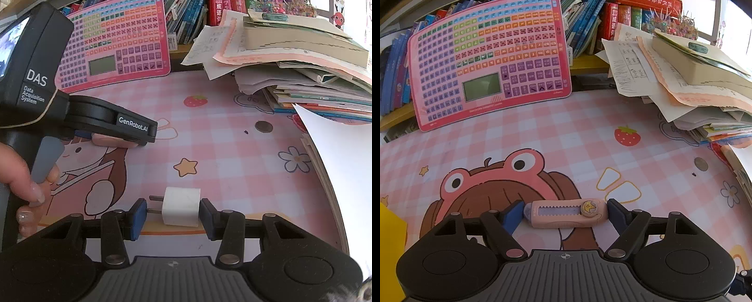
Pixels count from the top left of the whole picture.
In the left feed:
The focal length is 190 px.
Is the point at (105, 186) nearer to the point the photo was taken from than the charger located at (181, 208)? No
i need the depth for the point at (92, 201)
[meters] 0.181
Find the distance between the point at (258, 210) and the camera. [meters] 0.160
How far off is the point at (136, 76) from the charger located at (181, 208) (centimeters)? 35.1
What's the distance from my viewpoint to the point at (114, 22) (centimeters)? 35.1
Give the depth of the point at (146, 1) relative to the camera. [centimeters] 33.2
